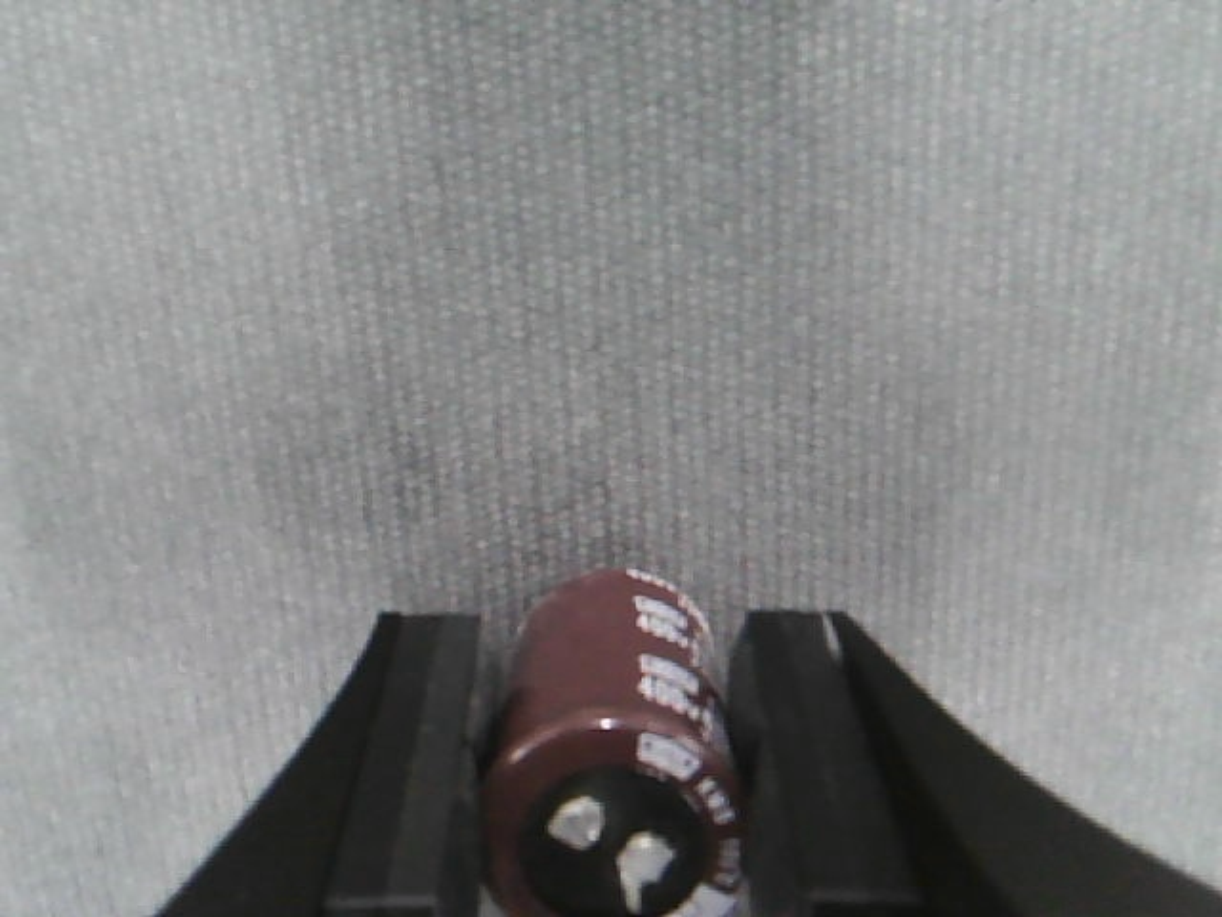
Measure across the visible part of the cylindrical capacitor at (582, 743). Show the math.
Physical size ≈ 2.3 cm
Opposite edges: (499, 743), (726, 743)
Apparent size = 726 - 499 = 227 px
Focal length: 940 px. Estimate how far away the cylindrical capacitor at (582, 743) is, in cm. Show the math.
Distance = focal length * physical size / apparent size = 940 * 2.3 / 227 = 9.5 cm
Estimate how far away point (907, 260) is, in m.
0.131
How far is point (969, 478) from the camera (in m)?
0.138
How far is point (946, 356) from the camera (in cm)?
13.4
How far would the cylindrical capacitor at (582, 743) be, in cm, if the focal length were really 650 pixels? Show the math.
Distance = focal length * physical size / apparent size = 650 * 2.3 / 227 = 6.6 cm
